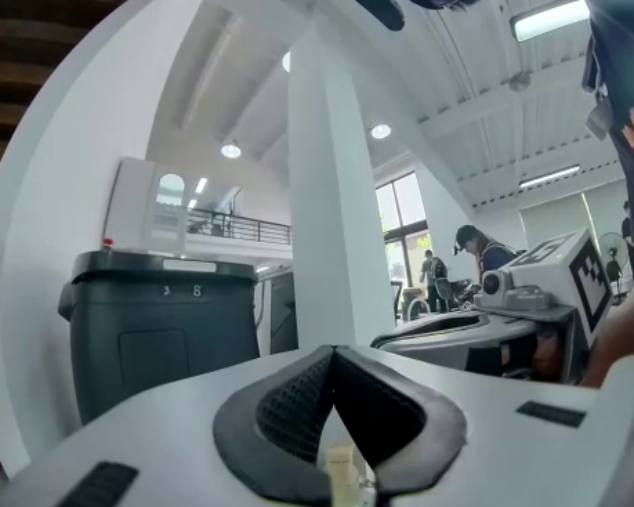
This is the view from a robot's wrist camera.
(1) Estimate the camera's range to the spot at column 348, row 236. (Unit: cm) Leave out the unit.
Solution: 52.2
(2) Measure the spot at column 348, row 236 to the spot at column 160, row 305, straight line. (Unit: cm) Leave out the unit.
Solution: 48.0
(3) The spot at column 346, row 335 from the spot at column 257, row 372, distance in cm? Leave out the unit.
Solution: 44.3
